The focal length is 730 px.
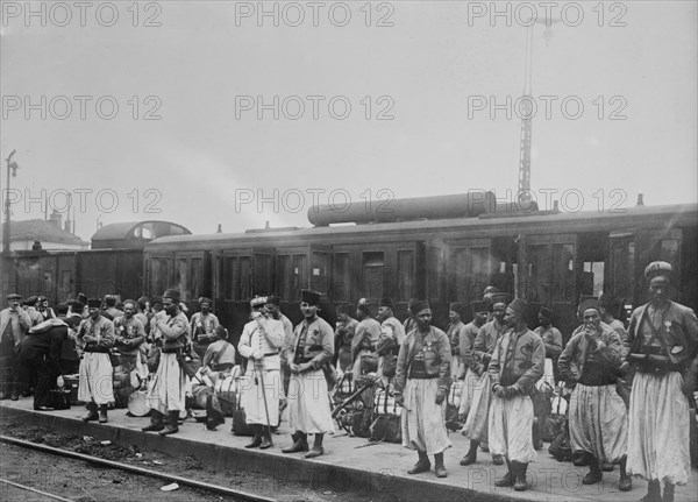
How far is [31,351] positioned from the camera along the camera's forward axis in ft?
39.9

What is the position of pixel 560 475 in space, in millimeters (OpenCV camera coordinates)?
(2197, 2336, 7559)

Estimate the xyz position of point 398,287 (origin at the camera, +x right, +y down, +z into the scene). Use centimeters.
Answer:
(105, 76, 1536)

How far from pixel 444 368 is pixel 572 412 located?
4.63ft

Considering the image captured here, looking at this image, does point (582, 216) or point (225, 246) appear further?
point (225, 246)

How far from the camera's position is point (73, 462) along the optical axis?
9195mm

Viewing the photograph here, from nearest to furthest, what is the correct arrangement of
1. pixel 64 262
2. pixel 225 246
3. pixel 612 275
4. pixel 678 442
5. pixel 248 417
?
pixel 678 442
pixel 248 417
pixel 612 275
pixel 225 246
pixel 64 262

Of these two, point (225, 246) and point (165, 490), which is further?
point (225, 246)

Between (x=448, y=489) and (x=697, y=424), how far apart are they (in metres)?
2.77

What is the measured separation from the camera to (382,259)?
51.6ft

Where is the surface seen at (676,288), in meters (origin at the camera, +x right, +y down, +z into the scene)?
(5.34, 0.61, 11.85)

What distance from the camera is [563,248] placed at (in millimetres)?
13281

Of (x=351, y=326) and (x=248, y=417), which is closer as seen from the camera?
(x=248, y=417)

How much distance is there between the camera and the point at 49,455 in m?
9.62

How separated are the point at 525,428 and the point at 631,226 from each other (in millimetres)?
6770

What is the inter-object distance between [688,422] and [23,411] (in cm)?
1023

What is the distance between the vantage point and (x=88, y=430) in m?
10.8

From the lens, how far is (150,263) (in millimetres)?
20297

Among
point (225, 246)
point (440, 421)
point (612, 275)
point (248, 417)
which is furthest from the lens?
point (225, 246)

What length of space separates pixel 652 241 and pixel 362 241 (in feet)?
20.1

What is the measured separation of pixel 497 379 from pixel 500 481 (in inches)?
39.1

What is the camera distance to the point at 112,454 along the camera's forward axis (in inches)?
375

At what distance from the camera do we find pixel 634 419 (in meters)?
6.43
